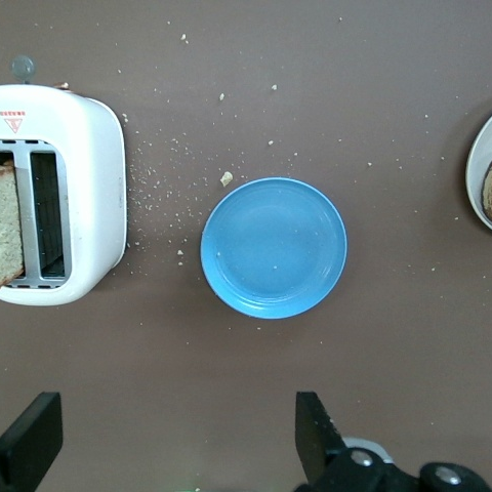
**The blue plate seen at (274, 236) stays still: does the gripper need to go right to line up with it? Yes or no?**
yes

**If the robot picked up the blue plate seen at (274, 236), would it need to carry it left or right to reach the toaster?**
left

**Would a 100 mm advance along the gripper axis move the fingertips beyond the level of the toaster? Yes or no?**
no

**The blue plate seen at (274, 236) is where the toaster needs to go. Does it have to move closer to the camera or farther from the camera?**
farther

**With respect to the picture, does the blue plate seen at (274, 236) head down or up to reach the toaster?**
up

